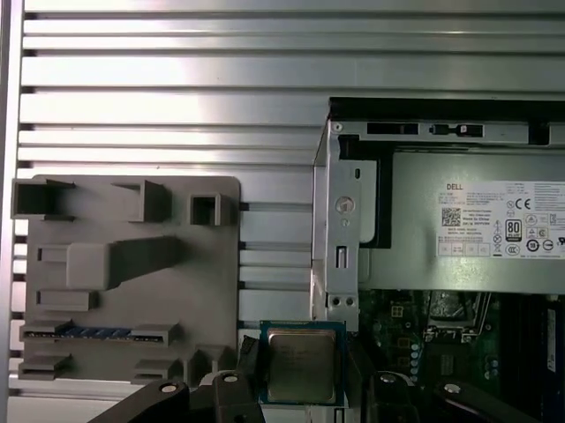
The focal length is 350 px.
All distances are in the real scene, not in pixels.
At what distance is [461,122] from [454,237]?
2.44 inches

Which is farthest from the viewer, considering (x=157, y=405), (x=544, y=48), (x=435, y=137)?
(x=544, y=48)

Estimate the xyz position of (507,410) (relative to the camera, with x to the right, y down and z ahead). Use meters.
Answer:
(0.062, 0.054, 0.095)

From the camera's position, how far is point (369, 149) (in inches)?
7.20

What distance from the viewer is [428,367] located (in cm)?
32.5

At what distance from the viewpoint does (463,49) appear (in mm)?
350

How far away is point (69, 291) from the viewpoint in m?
0.34

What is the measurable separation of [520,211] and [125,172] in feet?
1.12

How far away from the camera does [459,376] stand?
32.5 centimetres

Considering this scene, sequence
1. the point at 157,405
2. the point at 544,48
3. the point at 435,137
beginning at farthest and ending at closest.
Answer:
the point at 544,48
the point at 435,137
the point at 157,405

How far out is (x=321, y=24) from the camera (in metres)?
0.36

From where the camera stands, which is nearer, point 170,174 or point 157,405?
point 157,405

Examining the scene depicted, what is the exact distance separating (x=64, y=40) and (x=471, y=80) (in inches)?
16.81

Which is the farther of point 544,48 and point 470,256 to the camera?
point 544,48

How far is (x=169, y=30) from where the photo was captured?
0.36 m

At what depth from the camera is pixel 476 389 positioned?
0.10m

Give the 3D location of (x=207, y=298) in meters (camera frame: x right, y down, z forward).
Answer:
(-0.076, 0.082, 0.348)

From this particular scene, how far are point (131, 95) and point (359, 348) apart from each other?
34.3 cm

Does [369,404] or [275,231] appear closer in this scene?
[369,404]

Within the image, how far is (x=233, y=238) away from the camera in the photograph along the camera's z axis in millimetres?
349

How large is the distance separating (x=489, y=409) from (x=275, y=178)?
11.09 inches

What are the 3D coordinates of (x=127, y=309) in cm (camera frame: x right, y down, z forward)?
(-15.7, 9.5, 35.0)

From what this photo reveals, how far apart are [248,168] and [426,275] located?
21.6cm
